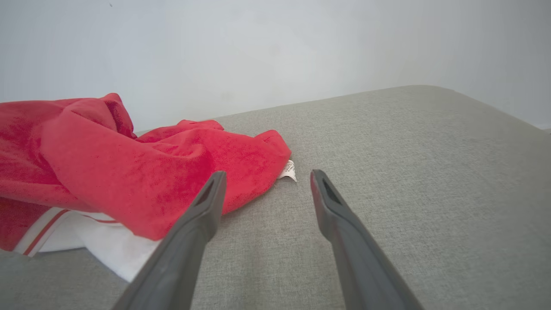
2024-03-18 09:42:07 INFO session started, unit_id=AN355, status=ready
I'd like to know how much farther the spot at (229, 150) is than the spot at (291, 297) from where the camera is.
About 76 mm
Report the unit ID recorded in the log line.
AN355
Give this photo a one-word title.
Laundry
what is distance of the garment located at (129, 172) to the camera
About 165 mm
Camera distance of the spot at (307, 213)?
About 189 mm
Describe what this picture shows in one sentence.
A dark two-fingered gripper is held over a grey fabric-like surface, with crumpled red and white cloth on the left and a pale wall behind.
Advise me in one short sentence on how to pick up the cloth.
Pinch a raised fold gently and lift it slowly so it doesn't snag.
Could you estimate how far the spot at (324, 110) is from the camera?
About 367 mm
